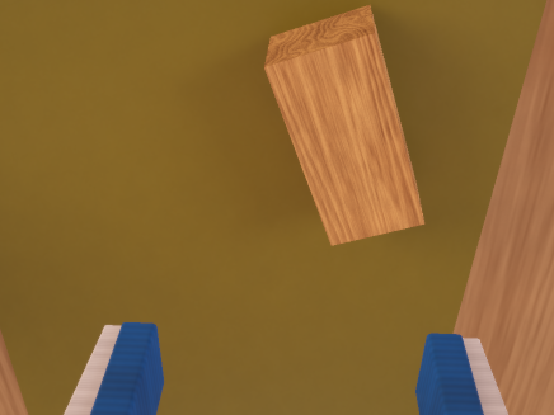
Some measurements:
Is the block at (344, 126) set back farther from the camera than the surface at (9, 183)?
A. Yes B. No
B
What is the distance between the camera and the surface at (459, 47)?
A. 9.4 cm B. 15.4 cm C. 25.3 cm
C
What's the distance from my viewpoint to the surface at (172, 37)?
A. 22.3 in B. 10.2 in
B
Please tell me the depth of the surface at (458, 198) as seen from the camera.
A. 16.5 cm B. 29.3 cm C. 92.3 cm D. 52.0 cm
B
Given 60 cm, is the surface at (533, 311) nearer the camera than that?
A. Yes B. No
A
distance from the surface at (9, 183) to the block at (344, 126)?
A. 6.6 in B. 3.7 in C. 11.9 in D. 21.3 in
A
